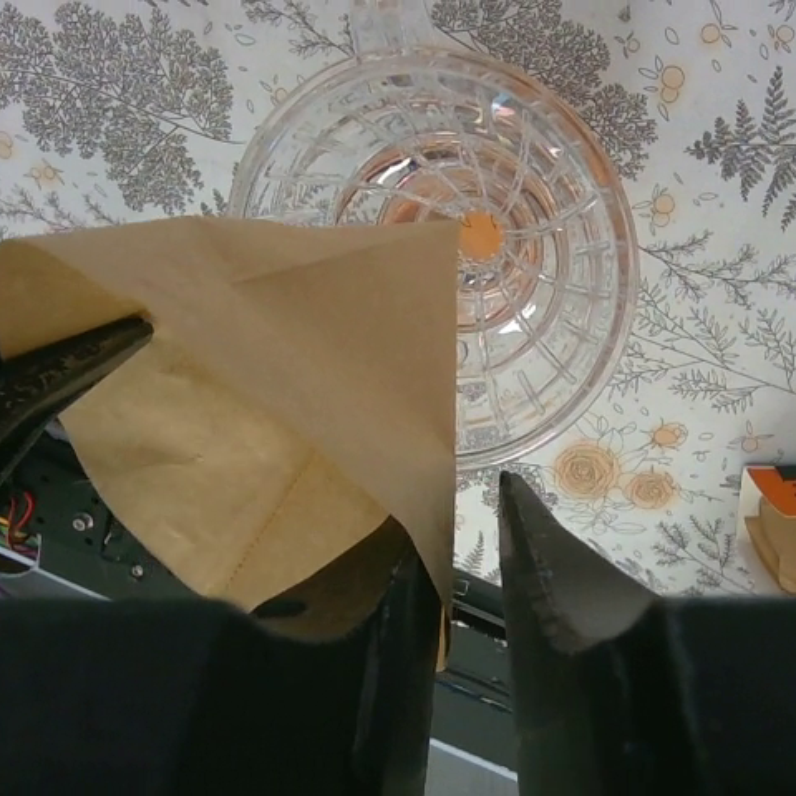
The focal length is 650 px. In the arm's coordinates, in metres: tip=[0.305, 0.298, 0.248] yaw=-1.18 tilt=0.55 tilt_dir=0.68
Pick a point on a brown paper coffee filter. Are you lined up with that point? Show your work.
Brown paper coffee filter: pixel (282, 319)
Where the gripper would land: (545, 298)
Gap right in the picture ≈ -0.025 m
Gap up in the picture ≈ 0.046 m (measured parallel to the ground, though from here the point appears below the landing spot)
Picture right, in the arm's axes = (cos(yaw), sin(yaw)) = (cos(-1.18), sin(-1.18)) = (0.381, -0.925)
Picture up, in the arm's axes = (-sin(yaw), cos(yaw)) = (0.925, 0.381)
Move = gap right * picture right + gap up * picture up = -0.025 * (0.381, -0.925) + 0.046 * (0.925, 0.381) = (0.033, 0.041) m
New position = tip + move = (0.305, 0.298) + (0.033, 0.041) = (0.338, 0.339) m
Distance to move = sqrt(0.033^2 + 0.041^2) = 0.053 m
Lined up (within 0.02 m)? 0.053 >= 0.02, so no
